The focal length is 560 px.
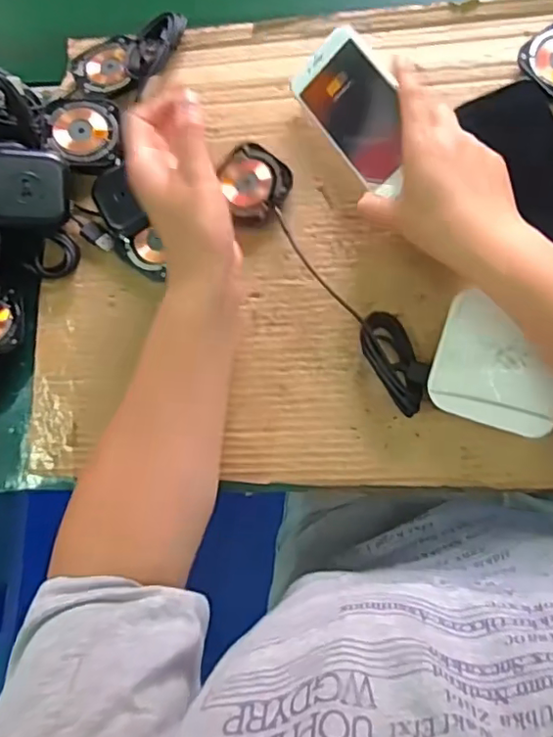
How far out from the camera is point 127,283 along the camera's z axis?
46.9cm

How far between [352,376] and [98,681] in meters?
0.227

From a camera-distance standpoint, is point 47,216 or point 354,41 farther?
point 47,216

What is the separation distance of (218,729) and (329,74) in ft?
1.366

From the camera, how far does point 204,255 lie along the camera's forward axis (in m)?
0.359

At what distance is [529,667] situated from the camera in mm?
268

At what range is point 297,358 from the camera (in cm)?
42.5

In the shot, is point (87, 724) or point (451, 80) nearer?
point (87, 724)

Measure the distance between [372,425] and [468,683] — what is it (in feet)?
0.569

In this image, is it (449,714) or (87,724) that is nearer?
(449,714)

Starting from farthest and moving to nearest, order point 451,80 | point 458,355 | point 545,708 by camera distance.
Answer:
point 451,80 > point 458,355 > point 545,708

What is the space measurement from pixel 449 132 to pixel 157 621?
0.352 meters

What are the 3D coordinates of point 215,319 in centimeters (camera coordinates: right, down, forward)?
(-3.6, -3.6, 37.6)

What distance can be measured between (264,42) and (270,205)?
16.3 cm

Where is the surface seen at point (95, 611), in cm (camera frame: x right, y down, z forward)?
(-9.6, 13.3, 35.8)

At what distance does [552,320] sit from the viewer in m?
0.318

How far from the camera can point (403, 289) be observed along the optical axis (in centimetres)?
41.0

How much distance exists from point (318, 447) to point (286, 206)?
0.620 ft

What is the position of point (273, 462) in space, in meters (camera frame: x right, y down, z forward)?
(0.003, 0.065, 0.425)

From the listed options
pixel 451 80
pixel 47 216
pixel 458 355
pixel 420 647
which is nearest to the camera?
pixel 420 647

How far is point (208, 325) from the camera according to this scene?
0.376 m

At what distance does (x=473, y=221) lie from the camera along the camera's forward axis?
1.057ft

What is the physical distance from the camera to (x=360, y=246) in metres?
0.423
